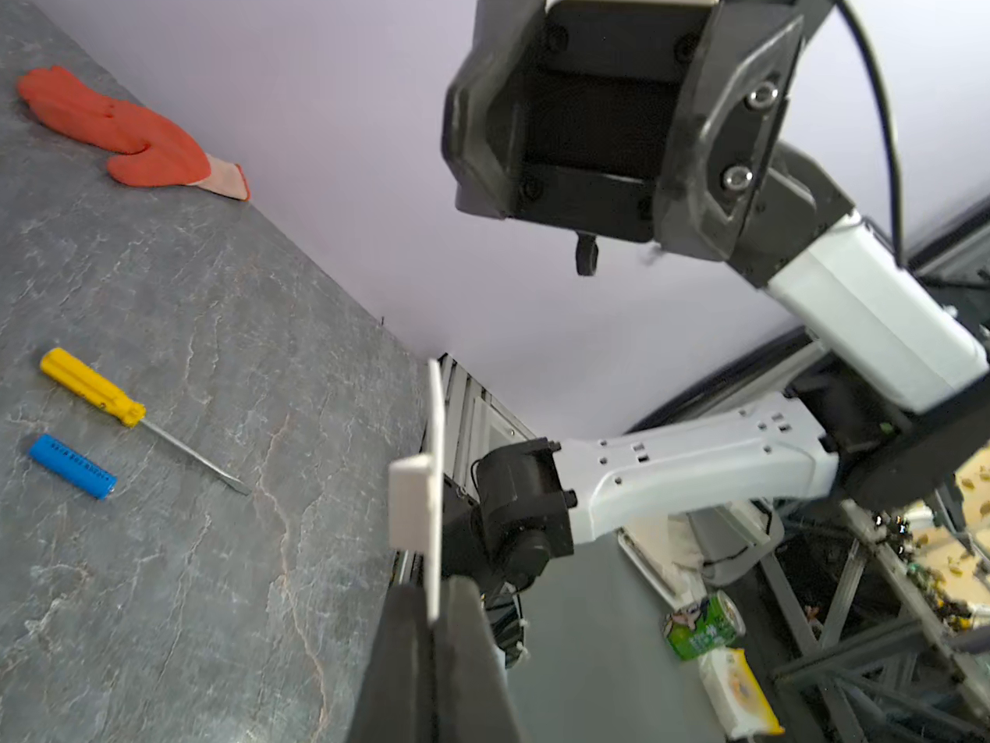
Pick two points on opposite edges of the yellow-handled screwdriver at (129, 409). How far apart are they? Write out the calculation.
Physical span ≈ 15.2 cm
Edge pixels: (45, 355), (243, 483)
Span in pixels = √((243 - 45)² + (483 - 355)²) = 236 px
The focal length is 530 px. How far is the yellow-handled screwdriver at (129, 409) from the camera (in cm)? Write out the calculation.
Depth = focal length · physical span / span in pixels = 530 · 15.2 / 236 = 34.1 cm
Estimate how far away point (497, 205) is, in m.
0.158
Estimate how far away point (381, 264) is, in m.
0.691
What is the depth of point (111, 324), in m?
0.401
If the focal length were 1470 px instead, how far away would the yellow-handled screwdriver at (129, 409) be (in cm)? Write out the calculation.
Depth = focal length · physical span / span in pixels = 1470 · 15.2 / 236 = 94.7 cm
